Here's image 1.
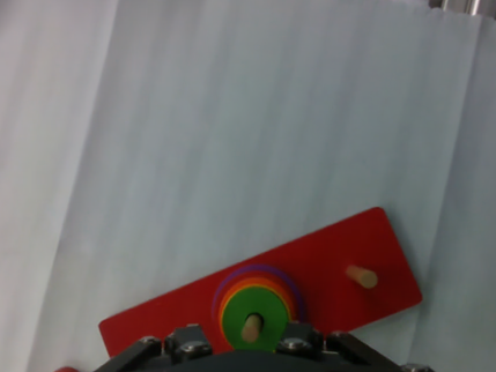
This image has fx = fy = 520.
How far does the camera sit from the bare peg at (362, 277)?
23.7 cm
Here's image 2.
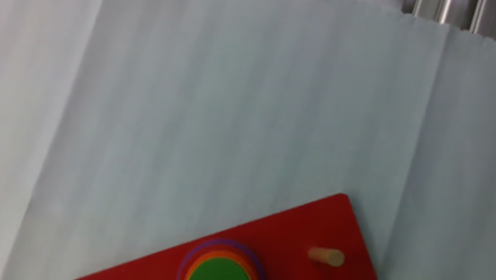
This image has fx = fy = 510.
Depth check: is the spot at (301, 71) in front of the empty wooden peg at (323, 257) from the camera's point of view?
No
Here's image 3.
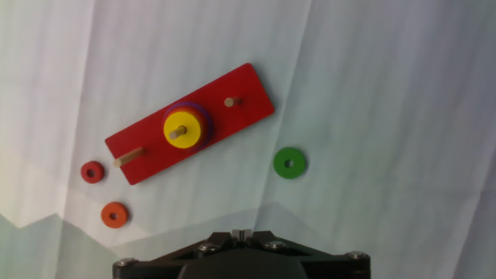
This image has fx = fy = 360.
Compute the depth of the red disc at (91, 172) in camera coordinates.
41.2 cm
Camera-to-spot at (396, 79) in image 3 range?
37.3 cm
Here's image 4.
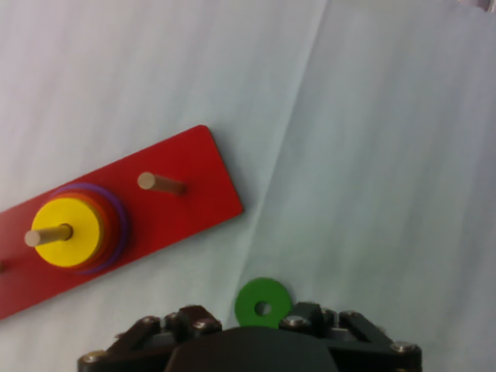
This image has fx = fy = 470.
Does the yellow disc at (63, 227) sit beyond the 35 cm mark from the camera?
No
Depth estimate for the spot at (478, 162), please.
27.7 cm
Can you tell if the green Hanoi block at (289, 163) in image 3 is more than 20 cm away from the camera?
Yes
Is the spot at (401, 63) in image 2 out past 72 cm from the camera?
No
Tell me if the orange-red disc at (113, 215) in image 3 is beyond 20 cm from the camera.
Yes
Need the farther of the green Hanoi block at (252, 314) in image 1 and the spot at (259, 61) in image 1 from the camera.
The spot at (259, 61) in image 1
